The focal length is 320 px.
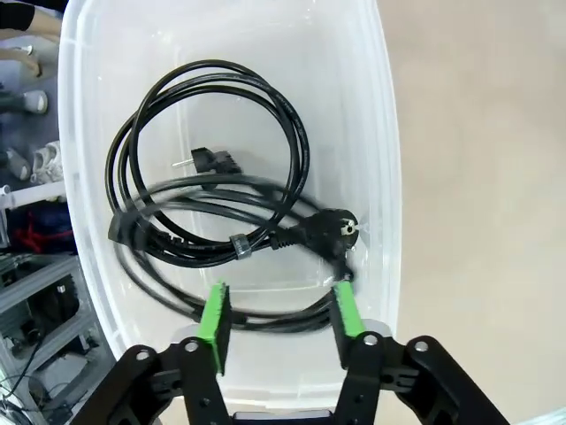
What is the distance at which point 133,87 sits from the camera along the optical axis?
0.845ft

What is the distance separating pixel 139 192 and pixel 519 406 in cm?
53.4

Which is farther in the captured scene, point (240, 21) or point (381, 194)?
point (240, 21)

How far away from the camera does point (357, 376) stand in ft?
0.281

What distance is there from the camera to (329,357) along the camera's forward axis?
1.054 ft

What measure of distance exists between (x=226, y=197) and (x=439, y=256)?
0.669 ft

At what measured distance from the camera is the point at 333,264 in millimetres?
245

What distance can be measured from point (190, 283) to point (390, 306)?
0.691 feet

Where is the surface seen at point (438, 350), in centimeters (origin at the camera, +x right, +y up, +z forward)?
(5.4, -4.5, 9.5)

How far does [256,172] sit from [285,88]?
3.06 inches

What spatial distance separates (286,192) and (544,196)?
265 millimetres

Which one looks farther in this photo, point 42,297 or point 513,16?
point 42,297

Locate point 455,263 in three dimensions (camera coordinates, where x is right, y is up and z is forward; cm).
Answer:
(17.0, -4.3, 28.0)

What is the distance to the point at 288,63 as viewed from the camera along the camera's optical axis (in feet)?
0.835

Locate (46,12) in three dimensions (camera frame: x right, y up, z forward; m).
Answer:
(-0.953, 0.835, 0.840)

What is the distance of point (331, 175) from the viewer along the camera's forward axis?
0.273 meters

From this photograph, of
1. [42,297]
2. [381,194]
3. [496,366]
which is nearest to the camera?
[381,194]

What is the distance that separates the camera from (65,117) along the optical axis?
0.585ft

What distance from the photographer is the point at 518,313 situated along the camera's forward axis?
0.280m

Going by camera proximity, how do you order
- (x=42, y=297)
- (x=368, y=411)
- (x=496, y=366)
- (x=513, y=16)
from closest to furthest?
(x=368, y=411)
(x=513, y=16)
(x=496, y=366)
(x=42, y=297)

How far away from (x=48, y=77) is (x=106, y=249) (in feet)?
5.457

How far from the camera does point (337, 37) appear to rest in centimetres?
24.5

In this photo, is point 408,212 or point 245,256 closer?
point 245,256
